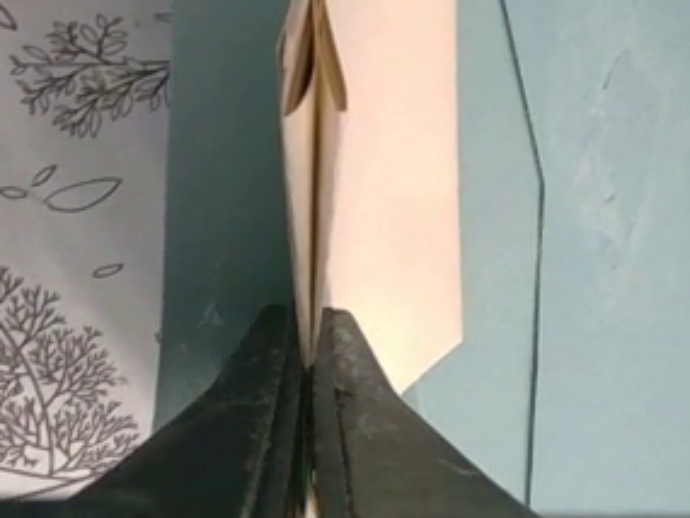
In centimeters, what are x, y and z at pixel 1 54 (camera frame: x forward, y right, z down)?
(14.1, -4.8, -2.8)

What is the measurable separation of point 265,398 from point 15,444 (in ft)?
0.28

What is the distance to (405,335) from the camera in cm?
17.8

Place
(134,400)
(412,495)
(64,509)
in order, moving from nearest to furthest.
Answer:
(64,509)
(412,495)
(134,400)

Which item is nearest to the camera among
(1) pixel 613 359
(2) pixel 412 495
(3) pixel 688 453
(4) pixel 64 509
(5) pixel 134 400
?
(4) pixel 64 509

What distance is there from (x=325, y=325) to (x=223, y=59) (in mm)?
45

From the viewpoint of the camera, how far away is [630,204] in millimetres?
195

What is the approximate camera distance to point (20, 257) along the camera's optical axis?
157 mm

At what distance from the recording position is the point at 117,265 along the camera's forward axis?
0.16m

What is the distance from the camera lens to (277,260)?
17.1cm

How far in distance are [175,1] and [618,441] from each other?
138 mm

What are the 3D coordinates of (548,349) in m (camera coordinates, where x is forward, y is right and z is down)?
(0.206, 0.039, 0.017)

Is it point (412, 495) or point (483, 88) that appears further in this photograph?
point (483, 88)

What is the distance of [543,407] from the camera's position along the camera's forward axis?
21.3 cm

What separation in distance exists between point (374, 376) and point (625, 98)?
92 mm

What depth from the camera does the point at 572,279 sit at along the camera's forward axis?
0.20m

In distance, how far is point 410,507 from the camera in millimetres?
80

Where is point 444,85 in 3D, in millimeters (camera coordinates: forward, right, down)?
(155, 15, -26)

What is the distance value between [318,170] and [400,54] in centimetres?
2.7

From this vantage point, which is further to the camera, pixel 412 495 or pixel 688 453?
pixel 688 453

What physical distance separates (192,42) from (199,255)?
0.04 metres

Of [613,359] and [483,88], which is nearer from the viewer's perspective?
[483,88]

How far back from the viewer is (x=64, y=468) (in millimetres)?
180
